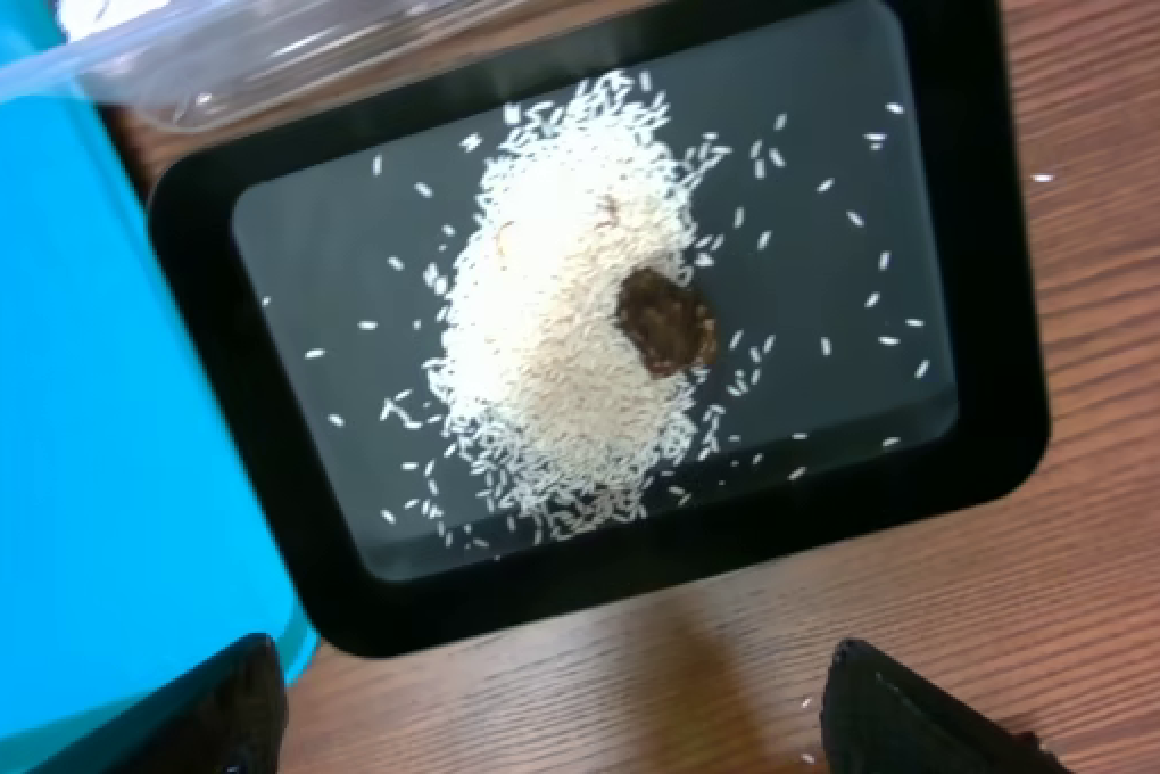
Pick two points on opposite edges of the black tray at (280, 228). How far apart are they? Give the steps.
Actual size ≈ 27.2 cm
Opposite edges: (226, 414), (1017, 200)
Apparent size = √((1017 - 226)² + (414 - 200)²) = 819 px
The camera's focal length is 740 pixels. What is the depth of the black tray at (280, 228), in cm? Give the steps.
Depth = focal length · actual size / apparent size = 740 · 27.2 / 819 = 24.6 cm
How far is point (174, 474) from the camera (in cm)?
29.6
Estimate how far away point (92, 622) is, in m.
0.314
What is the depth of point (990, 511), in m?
0.303
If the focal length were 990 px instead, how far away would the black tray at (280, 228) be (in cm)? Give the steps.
Depth = focal length · actual size / apparent size = 990 · 27.2 / 819 = 32.9 cm
